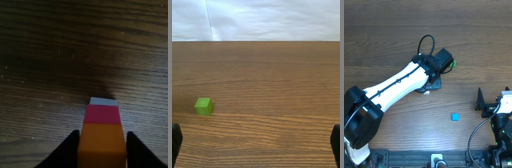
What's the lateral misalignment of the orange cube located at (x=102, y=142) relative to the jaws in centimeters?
right by 0.1 cm
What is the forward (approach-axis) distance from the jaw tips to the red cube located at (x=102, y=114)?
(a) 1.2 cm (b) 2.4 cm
b
